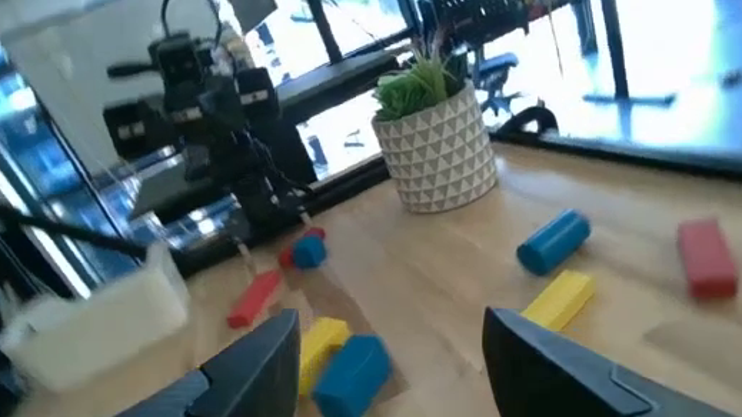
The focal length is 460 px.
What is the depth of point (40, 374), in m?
0.530
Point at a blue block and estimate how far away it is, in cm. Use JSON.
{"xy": [359, 372], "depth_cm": 32.8}
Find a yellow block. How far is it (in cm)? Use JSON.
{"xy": [559, 303], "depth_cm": 32.7}
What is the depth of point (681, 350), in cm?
27.7
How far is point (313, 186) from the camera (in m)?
0.793
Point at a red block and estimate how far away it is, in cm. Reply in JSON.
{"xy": [708, 262], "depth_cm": 30.5}
